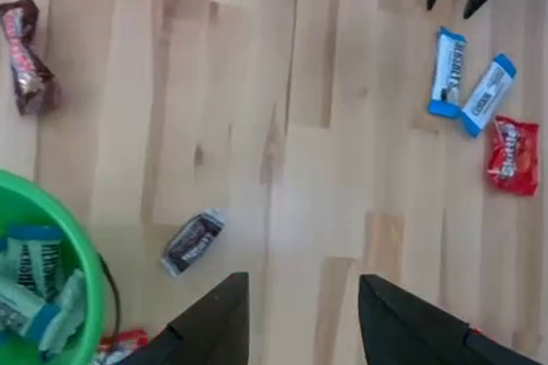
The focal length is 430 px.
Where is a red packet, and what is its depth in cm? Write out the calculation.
Position in the image: (514, 160)
Endpoints: (511, 192), (517, 122)
Apparent size = sqrt((517 - 511)^2 + (192 - 122)^2) = 70 px
Actual size ≈ 7.6 cm
Distance = focal length * actual size / apparent size = 430 * 7.6 / 70 = 46.7 cm
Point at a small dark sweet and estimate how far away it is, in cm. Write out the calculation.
Position in the image: (36, 83)
Endpoints: (14, 3), (41, 112)
Apparent size = sqrt((41 - 14)^2 + (112 - 3)^2) = 112 px
Actual size ≈ 9.3 cm
Distance = focal length * actual size / apparent size = 430 * 9.3 / 112 = 35.7 cm
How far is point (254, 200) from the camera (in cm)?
41.2
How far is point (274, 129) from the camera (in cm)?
41.9
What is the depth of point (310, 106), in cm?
42.7
